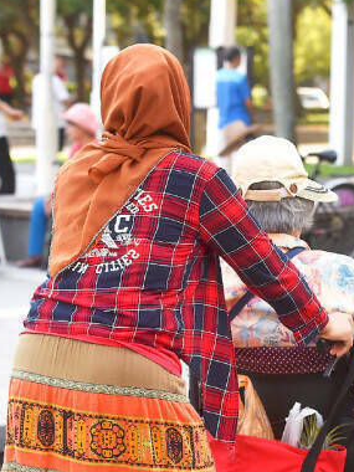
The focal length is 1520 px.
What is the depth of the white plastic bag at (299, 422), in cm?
441.0
